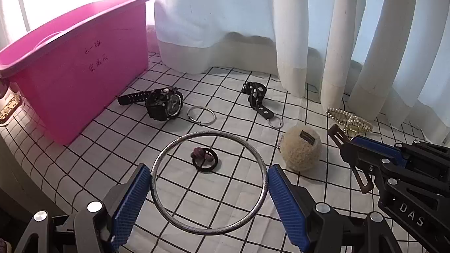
### In a Ken Burns effect going from the purple ornament to the cream fuzzy ball, does the view drift right or left?
right

### To tow the cream fuzzy ball over to the purple ornament, which way should the robot drag it, right or left?
left

